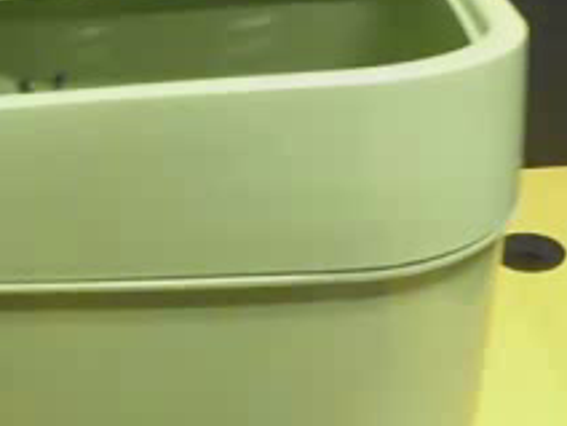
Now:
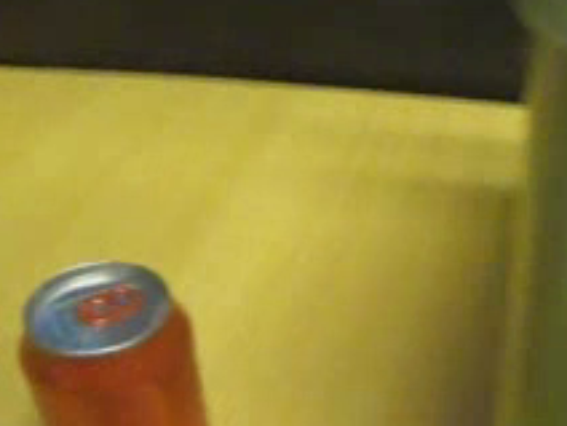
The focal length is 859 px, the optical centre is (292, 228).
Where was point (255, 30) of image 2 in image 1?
out of view
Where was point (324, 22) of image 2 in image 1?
out of view
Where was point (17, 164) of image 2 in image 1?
out of view
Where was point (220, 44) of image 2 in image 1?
out of view
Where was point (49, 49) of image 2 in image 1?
out of view
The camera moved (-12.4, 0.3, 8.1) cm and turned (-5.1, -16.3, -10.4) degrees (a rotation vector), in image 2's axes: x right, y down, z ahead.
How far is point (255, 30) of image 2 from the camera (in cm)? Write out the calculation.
Same point in image 1: out of view, so can't triangulate
Depth ≈ 65.9 cm
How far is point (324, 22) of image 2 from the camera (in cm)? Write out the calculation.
Same point in image 1: out of view, so can't triangulate
Depth ≈ 63.3 cm
